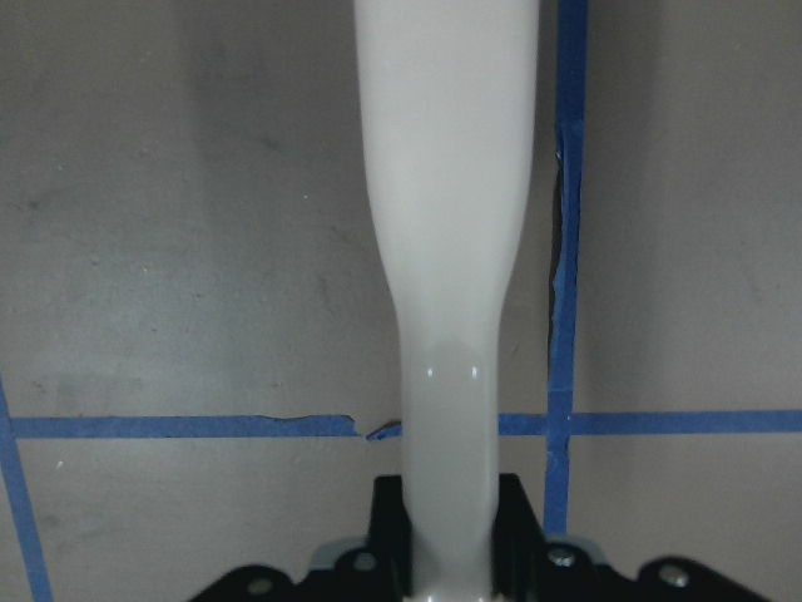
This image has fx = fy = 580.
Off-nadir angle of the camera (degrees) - 16°
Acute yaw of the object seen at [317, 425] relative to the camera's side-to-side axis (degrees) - 2°
